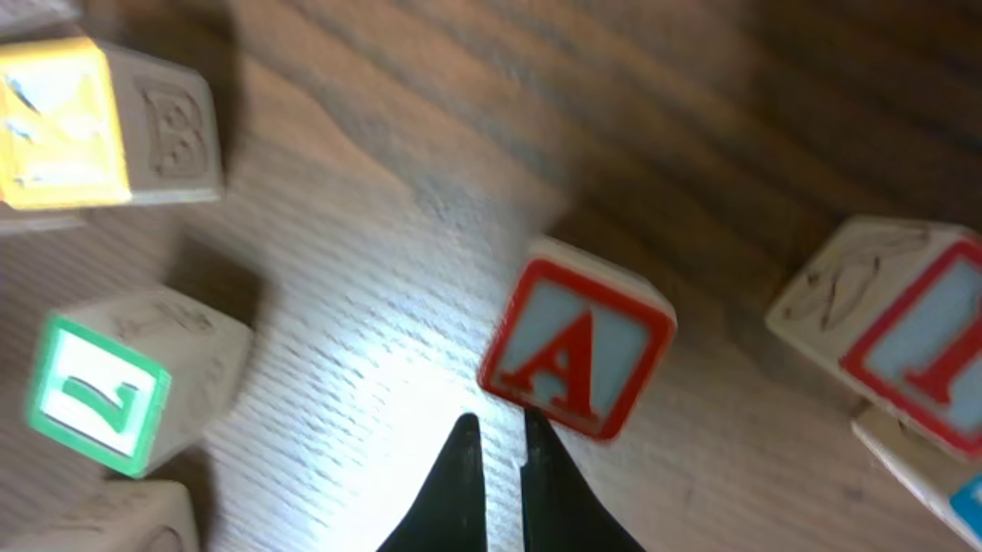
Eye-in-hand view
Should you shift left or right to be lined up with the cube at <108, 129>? Left.
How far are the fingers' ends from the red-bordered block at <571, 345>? About 2.7 cm.
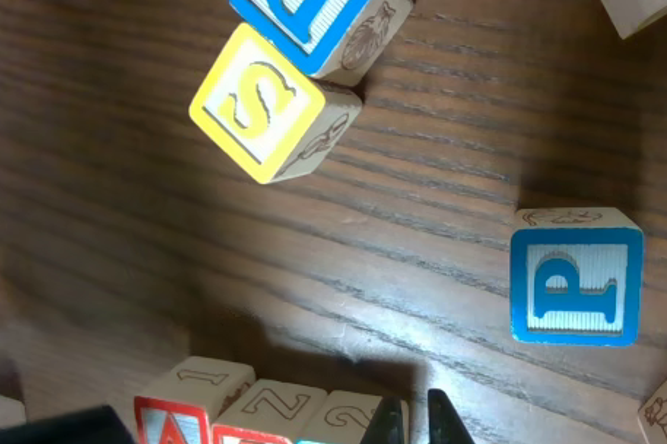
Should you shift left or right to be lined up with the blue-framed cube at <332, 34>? Left.
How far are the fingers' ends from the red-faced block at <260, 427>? About 7.6 cm.
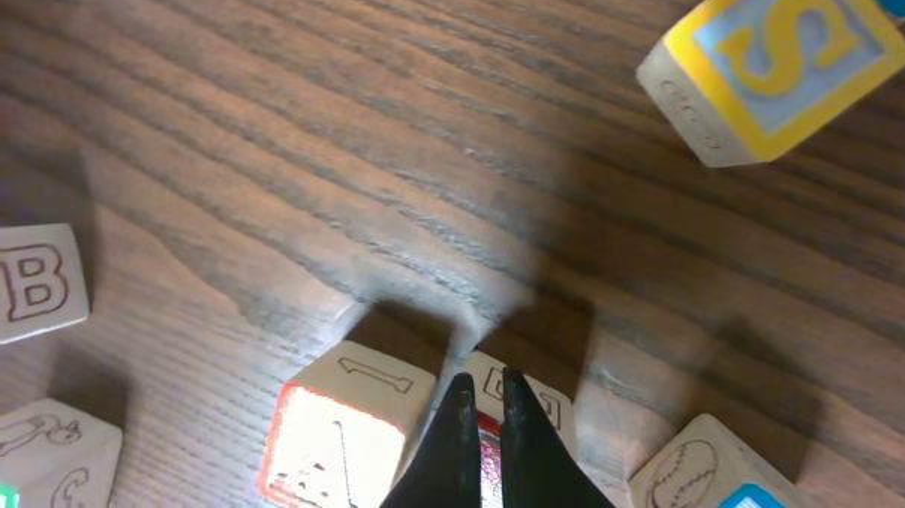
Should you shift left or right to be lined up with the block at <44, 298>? Left.
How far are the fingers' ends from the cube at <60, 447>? About 12.6 cm.
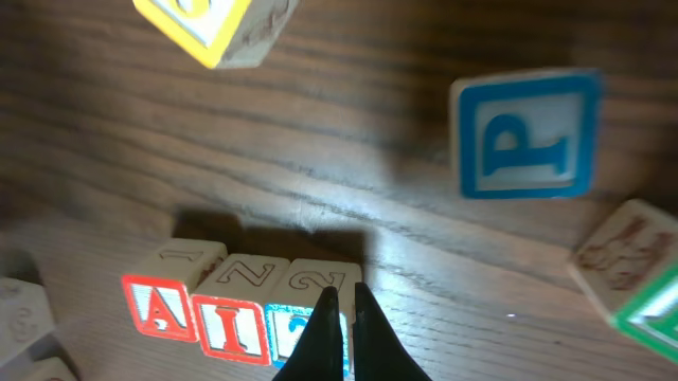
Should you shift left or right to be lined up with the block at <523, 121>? Right.
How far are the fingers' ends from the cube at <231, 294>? About 4.9 cm.
